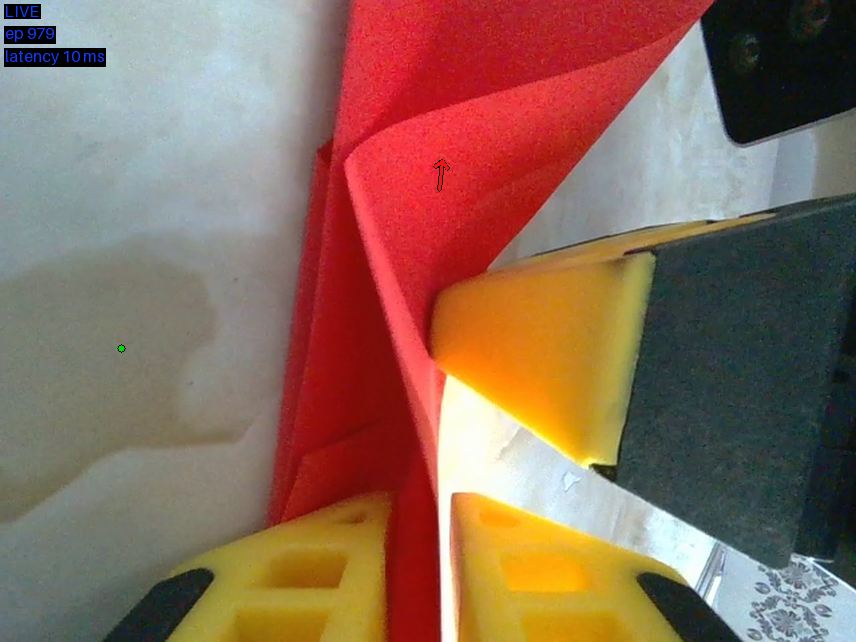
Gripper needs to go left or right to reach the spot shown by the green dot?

Left.

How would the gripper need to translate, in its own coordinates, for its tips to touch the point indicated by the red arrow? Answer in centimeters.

Right: 0.3 centimeters, up: 5.8 centimeters and forward: 2.3 centimeters.

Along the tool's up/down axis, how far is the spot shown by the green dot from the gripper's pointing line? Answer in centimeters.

Up: 4.3 centimeters.

